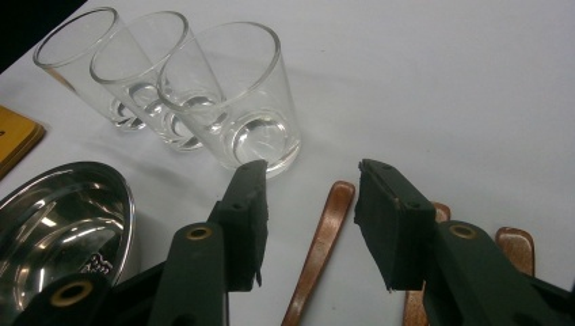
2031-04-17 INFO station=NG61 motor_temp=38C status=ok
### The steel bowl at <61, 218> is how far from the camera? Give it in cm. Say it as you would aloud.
Twenty-two centimetres

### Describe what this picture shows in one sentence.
A dark gripper is held over a white surface with clear glasses, a shiny metal bowl and some brown wooden utensils or sticks on it.

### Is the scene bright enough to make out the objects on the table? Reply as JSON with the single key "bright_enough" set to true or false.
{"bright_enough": true}

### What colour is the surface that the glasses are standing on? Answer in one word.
White

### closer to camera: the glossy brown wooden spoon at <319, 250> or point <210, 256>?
Point <210, 256>

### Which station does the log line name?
The log line names station NG61.

